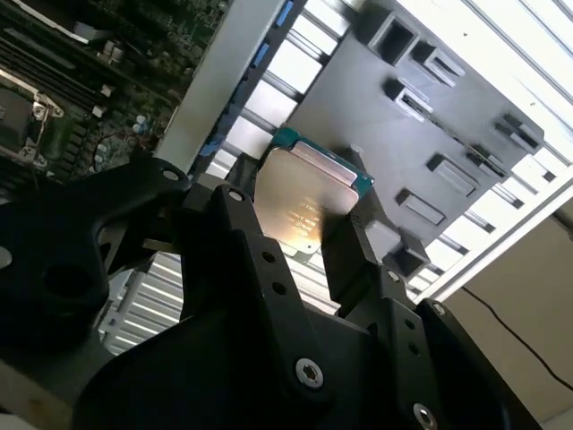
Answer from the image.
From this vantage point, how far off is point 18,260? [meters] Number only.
0.060
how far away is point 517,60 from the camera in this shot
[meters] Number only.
0.316
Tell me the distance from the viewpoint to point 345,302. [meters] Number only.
0.123
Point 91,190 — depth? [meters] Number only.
0.084
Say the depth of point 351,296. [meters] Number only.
0.122
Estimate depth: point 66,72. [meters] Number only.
0.289
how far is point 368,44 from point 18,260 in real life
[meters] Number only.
0.271
